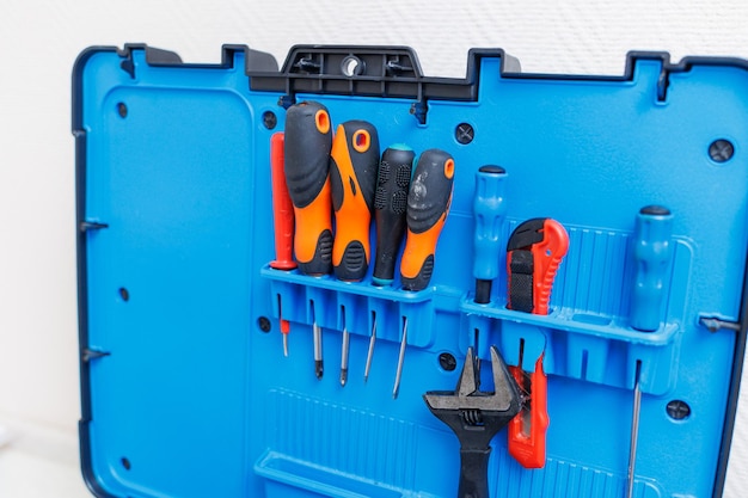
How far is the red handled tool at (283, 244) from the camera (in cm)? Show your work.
Opposite edges: (283, 133), (283, 351)
Real size across the line of sight ≈ 18.7 cm
Size in the image = 351 - 133 = 218 px
Focal length ≈ 670 px
Distance from the camera = focal length * real size / size in the image = 670 * 18.7 / 218 = 57.5 cm
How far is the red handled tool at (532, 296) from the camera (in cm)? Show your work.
Opposite edges: (536, 218), (536, 469)
Real size across the line of sight ≈ 18.6 cm
Size in the image = 469 - 218 = 251 px
Distance from the camera = focal length * real size / size in the image = 670 * 18.6 / 251 = 49.6 cm
